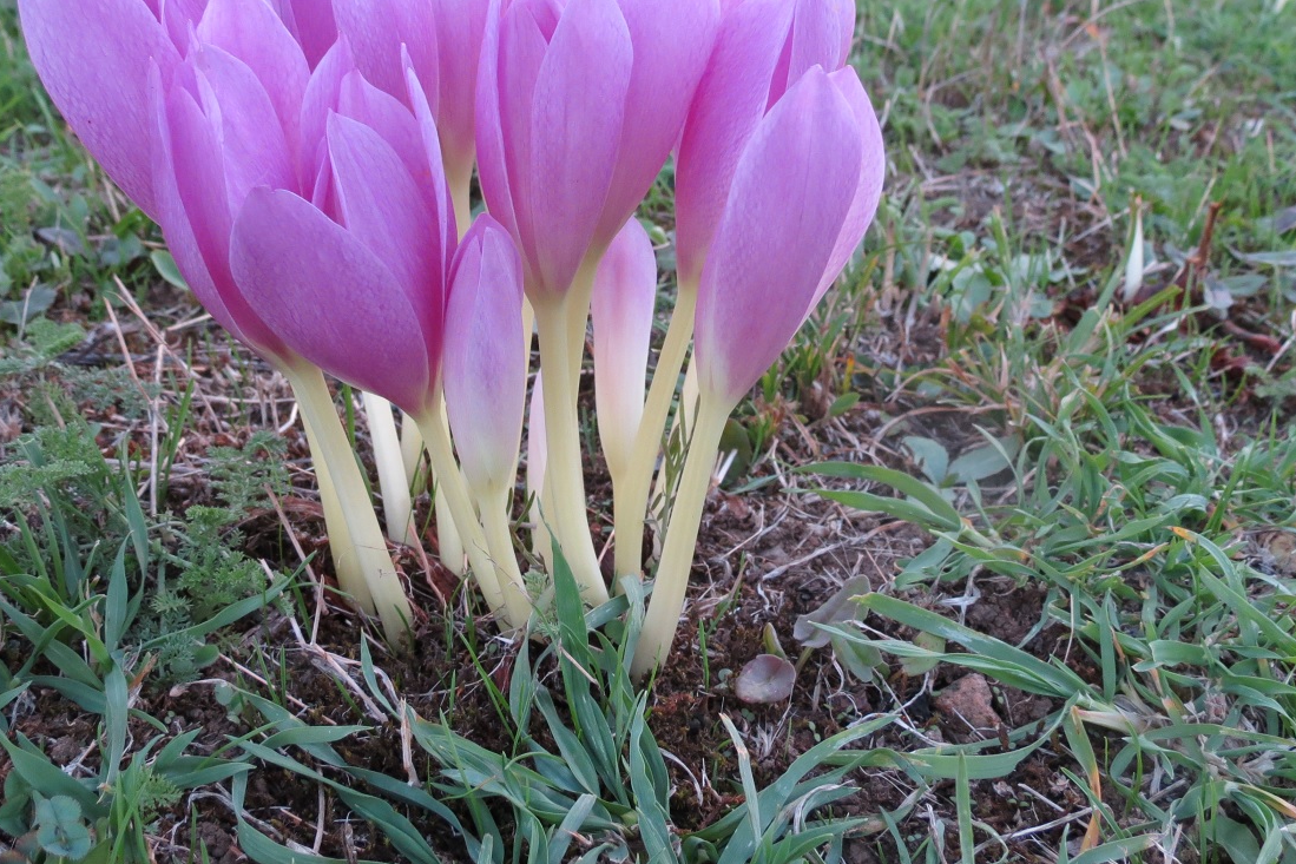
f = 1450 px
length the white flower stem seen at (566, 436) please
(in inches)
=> 2.7
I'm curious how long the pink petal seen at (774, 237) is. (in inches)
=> 2.3
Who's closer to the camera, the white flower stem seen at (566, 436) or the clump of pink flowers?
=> clump of pink flowers
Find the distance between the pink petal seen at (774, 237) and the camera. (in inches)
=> 9.7
